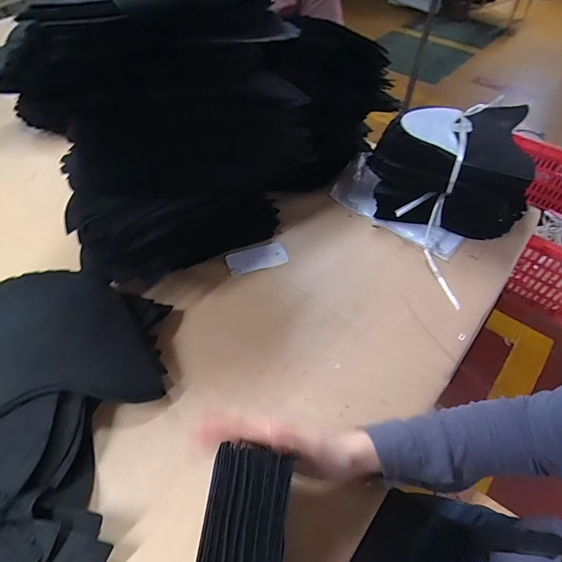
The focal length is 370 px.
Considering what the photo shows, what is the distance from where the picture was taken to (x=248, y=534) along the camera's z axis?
0.244m

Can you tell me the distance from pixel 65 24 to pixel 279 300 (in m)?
0.410

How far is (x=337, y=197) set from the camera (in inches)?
28.85

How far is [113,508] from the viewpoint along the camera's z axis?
41.9 centimetres

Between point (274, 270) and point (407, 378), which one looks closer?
point (407, 378)

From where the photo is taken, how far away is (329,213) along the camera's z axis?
2.333ft

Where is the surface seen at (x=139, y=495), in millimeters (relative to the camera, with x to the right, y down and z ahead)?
(-162, 246, 429)

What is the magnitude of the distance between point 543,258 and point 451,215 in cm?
30.8

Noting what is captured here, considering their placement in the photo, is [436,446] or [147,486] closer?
[436,446]

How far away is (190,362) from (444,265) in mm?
442

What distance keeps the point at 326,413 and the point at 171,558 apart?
22.8 centimetres

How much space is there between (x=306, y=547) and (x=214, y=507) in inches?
7.56

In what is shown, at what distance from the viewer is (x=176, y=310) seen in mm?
578

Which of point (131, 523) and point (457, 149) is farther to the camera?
point (457, 149)

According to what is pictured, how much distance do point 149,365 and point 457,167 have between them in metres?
0.542

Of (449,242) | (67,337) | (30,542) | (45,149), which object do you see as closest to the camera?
(30,542)

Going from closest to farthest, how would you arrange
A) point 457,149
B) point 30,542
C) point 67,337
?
1. point 30,542
2. point 67,337
3. point 457,149

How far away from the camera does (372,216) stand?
713 millimetres

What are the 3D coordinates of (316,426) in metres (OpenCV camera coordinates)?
(0.045, 0.183, 0.470)

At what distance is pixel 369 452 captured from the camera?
379 mm

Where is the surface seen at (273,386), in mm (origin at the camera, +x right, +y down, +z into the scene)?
(-10, 143, 504)

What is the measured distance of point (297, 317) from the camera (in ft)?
1.866

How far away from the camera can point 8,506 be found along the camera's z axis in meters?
0.382
